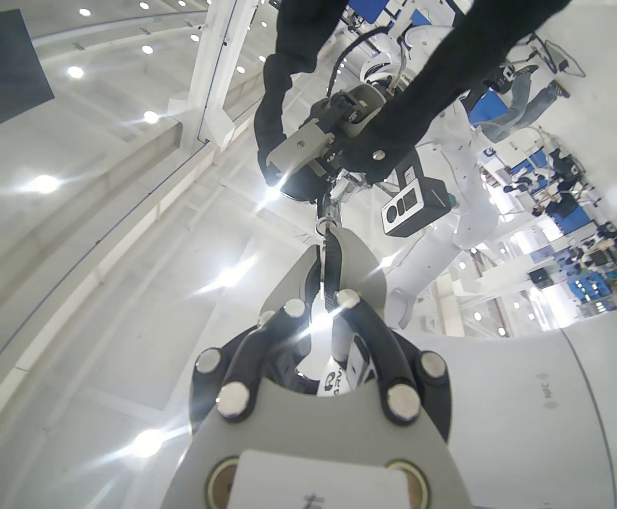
The key at (323, 254) — depth? Roughly is fine.
=> 11 cm
Pick the farther one: the surface at (546, 239) or the surface at (302, 398).
=> the surface at (546, 239)
How much is the distance from the surface at (111, 286) to the key at (323, 254)? Roughly is fine.
=> 406 cm
How far off is the surface at (239, 263) from whoever took this picture? Roughly is fine.
=> 410 cm
Estimate the camera's range to the surface at (107, 341). Roughly is fine.
=> 260 cm
Distance of the surface at (114, 82) from the lens? Roughly is fine.
=> 390 cm
